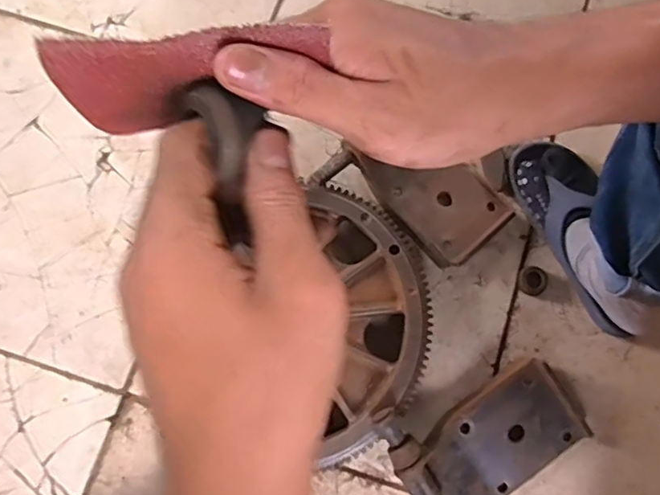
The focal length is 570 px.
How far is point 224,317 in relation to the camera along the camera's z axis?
173mm

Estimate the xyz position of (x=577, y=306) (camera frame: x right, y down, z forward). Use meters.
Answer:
(0.302, 0.070, 0.672)

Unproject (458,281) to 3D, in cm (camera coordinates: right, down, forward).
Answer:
(16.0, 3.9, 69.2)

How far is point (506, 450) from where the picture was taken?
0.643m

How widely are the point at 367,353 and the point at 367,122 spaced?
1.594 feet

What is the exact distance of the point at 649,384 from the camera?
25.70 inches

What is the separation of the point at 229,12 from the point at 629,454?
74.3cm

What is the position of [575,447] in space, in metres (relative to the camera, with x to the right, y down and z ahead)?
(0.282, 0.224, 0.648)

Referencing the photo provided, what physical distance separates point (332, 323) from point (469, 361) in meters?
0.534

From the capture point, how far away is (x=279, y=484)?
176 mm

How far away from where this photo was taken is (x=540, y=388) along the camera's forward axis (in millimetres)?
644

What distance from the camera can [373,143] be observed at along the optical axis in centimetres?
19.3

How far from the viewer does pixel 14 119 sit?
30.37 inches

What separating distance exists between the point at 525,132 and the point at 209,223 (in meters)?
0.119

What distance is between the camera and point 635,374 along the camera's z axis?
2.154 ft

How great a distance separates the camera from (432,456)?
0.630 metres
